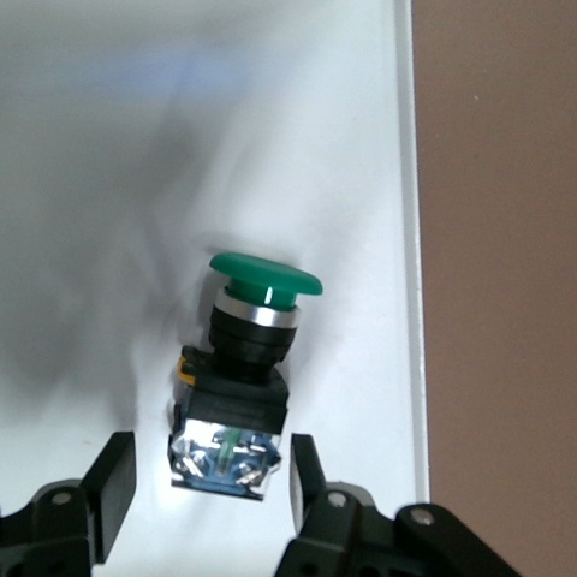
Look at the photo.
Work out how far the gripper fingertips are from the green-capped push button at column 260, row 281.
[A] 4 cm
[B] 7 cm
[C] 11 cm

B

